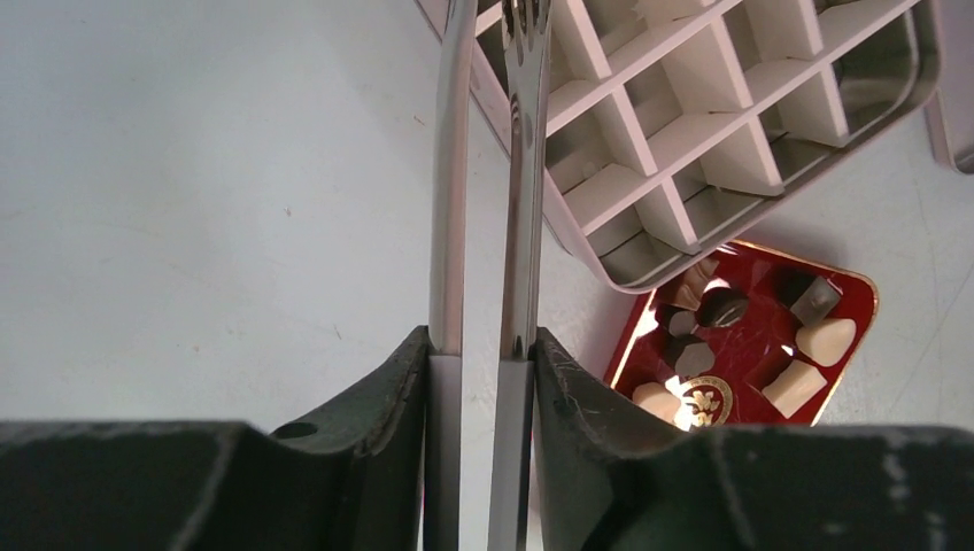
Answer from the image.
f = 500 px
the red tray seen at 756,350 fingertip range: 25.6 cm
